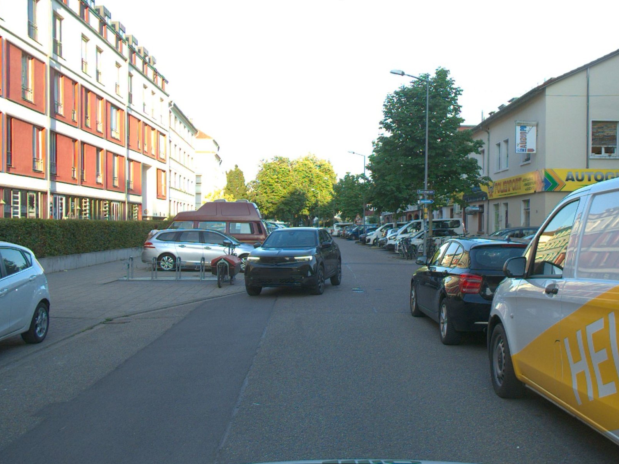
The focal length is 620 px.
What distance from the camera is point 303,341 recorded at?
8661 millimetres

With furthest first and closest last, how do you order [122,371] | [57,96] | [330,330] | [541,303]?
[57,96], [330,330], [122,371], [541,303]

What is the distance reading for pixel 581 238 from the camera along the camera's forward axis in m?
4.34

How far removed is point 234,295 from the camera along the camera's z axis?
593 inches

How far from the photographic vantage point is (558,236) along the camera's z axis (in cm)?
481

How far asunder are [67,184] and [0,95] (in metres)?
8.90

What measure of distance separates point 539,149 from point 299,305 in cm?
2171

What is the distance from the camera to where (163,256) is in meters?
21.9

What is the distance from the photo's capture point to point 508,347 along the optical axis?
580 centimetres

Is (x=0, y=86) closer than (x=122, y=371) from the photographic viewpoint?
No

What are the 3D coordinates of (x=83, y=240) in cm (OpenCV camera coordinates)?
(-833, 30, 2345)

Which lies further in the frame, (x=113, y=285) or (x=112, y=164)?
(x=112, y=164)

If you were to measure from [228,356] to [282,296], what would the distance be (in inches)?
258

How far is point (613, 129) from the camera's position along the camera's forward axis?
97.0ft

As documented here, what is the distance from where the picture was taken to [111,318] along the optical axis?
11967 millimetres

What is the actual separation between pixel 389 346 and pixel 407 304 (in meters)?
4.44

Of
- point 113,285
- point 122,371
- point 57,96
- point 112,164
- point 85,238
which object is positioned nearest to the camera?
point 122,371

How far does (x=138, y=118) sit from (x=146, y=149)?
384 centimetres

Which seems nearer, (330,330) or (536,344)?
(536,344)

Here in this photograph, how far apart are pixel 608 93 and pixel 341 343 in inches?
1031

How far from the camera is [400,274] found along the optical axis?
809 inches

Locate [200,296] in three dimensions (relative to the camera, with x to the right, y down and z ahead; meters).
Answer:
(-2.57, 1.45, 14.90)

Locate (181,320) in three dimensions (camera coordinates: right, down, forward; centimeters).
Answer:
(-225, 149, 1113)
